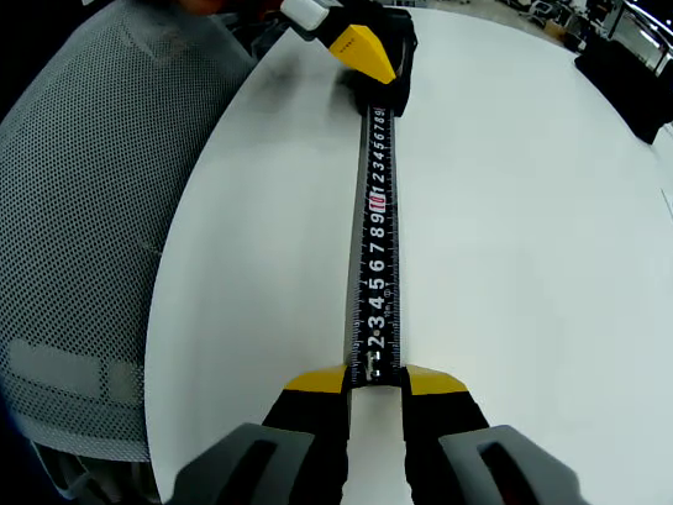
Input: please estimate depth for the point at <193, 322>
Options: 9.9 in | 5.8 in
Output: 5.8 in
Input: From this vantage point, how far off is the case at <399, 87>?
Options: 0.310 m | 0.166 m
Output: 0.166 m
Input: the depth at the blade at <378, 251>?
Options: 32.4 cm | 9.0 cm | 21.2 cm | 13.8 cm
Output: 13.8 cm
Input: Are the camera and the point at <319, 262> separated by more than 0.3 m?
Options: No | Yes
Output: No
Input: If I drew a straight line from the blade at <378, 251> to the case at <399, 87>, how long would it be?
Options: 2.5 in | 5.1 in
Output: 5.1 in
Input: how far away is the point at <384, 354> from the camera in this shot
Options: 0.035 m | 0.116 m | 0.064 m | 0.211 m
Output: 0.116 m
